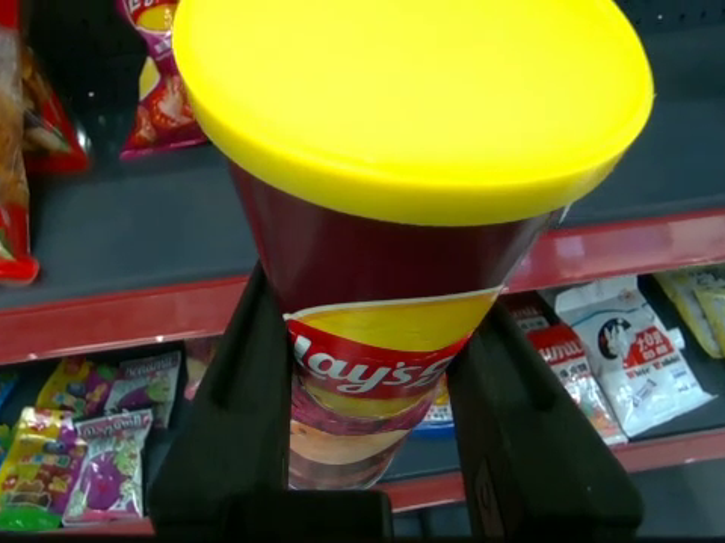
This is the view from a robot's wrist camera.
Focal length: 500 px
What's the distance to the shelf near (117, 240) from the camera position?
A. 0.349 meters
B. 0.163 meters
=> A. 0.349 meters
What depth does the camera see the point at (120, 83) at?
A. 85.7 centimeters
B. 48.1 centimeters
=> B. 48.1 centimeters
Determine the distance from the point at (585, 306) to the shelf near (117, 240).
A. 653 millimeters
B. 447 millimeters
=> A. 653 millimeters
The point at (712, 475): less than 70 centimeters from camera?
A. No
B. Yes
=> A. No
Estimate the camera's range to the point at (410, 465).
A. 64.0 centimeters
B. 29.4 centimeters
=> A. 64.0 centimeters
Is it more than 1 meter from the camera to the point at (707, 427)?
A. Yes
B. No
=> B. No
